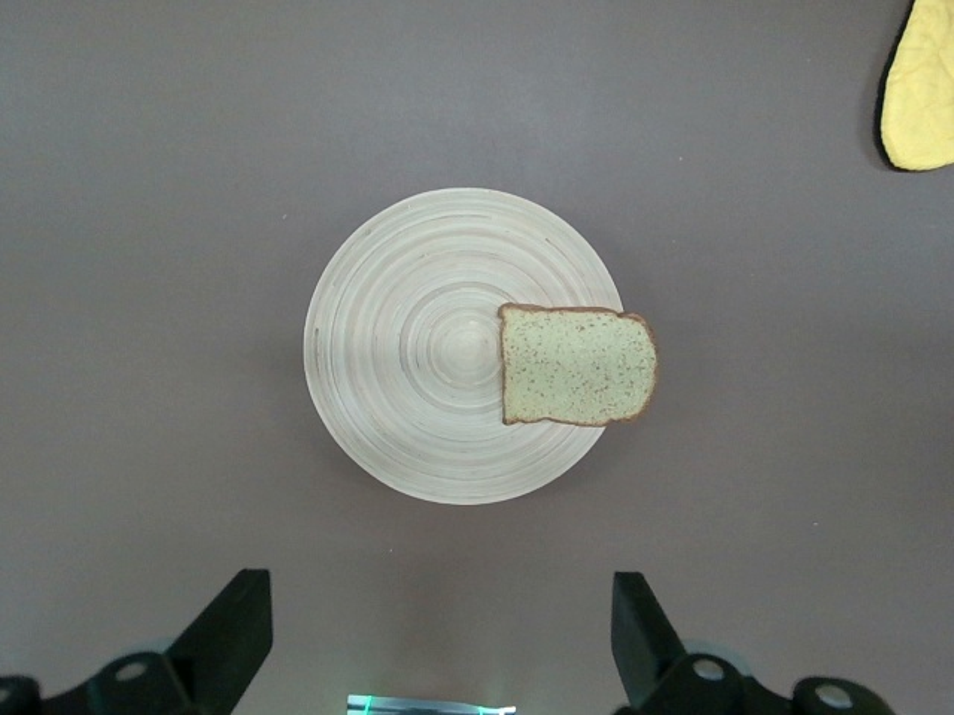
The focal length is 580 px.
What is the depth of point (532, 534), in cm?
62.1
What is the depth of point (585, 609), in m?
0.64
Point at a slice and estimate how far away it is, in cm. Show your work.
Location: (577, 368)
Opposite edges: (501, 363), (656, 369)
Span in the image = √((656 − 501)² + (369 − 363)²) = 155 px
True span ≈ 14.0 cm
Depth = focal length × true span / span in the image = 580 × 14.0 / 155 = 52.4 cm
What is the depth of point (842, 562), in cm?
63.0
